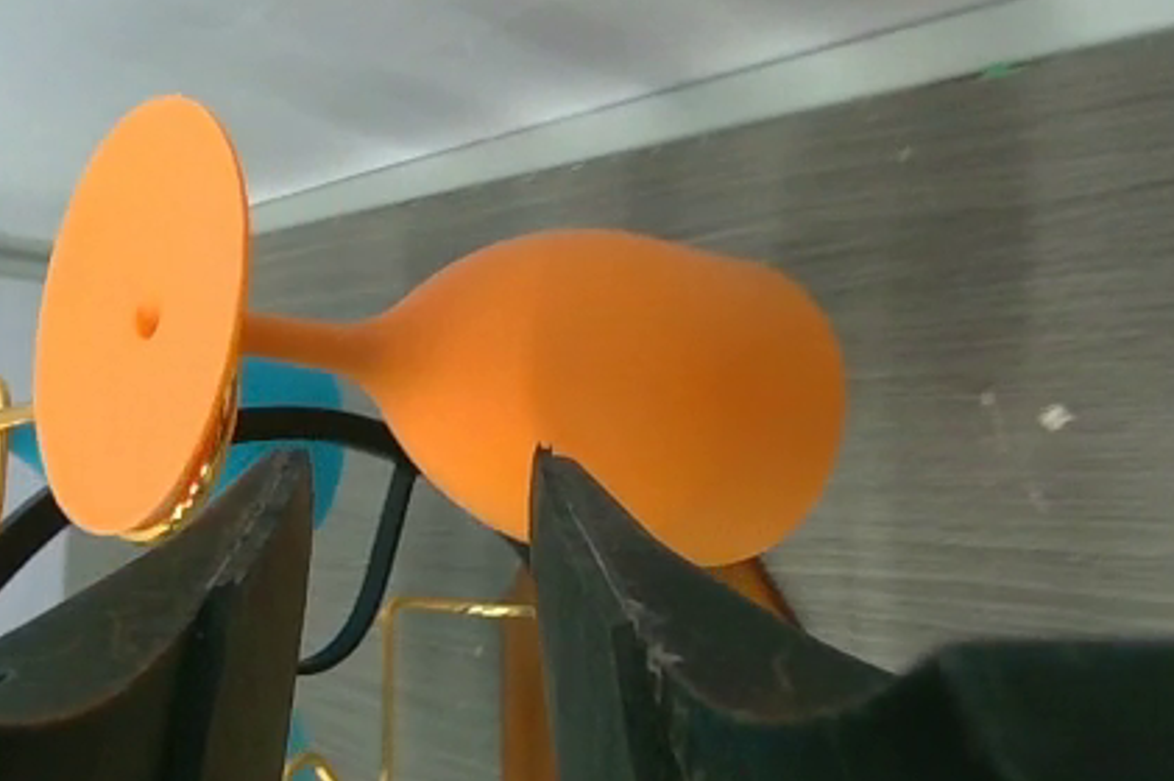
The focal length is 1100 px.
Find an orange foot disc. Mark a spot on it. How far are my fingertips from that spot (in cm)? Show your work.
Where the fingertips would meet: at (418, 473), depth: about 14.9 cm
Orange foot disc: at (143, 302), depth: about 18.2 cm
Forward = object depth - fingertip depth = 18.2 - 14.9 = 3.3 cm
Right of the fingertips: about -4.6 cm
Down from the fingertips: about -2.4 cm
Straight-line distance = sqrt(forward^2 + right^2 + down^2) = sqrt(3.3^2 + (-4.6)^2 + (-2.4)^2) = 6.1 cm
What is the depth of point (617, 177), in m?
0.45
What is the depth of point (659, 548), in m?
0.11
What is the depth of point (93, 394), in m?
0.19
